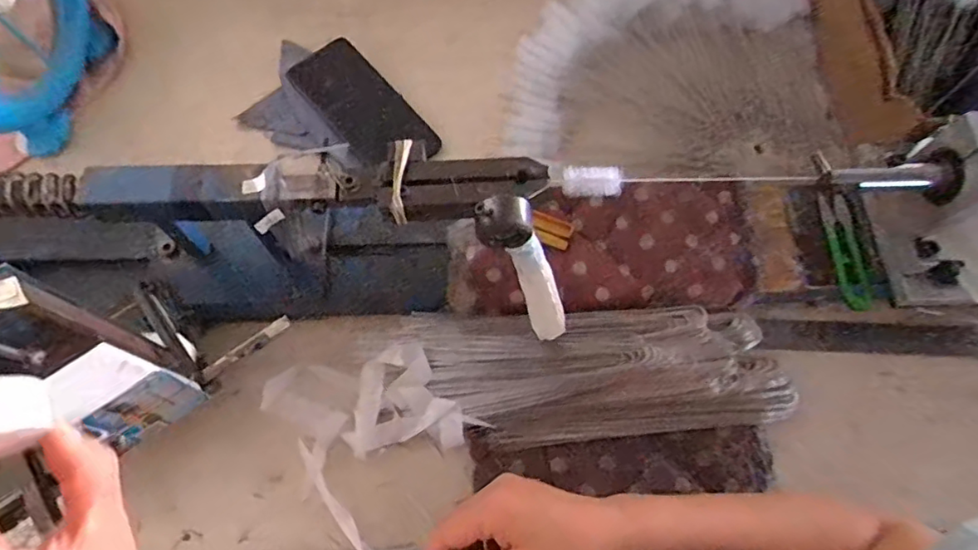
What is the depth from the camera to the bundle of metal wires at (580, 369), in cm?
47.1
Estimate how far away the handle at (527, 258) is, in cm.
42.0
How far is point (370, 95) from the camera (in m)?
0.580
